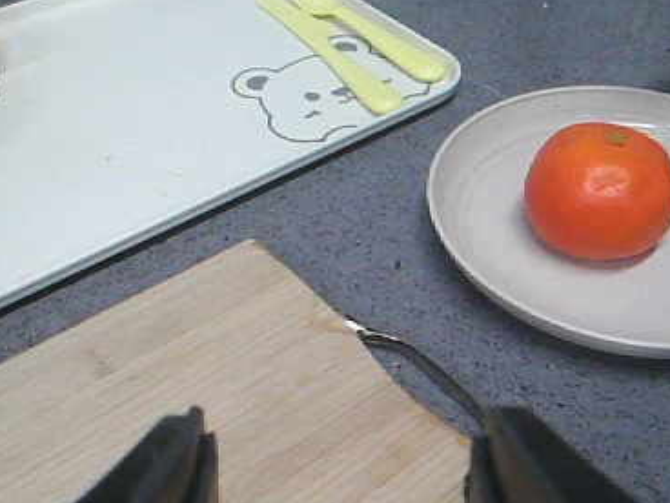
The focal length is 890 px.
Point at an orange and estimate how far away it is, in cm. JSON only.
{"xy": [603, 188], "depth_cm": 41.0}
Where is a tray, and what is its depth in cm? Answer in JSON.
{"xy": [137, 99], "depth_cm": 55.2}
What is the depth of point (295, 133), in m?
0.525
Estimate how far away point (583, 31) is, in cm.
61.6
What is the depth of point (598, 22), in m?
0.624
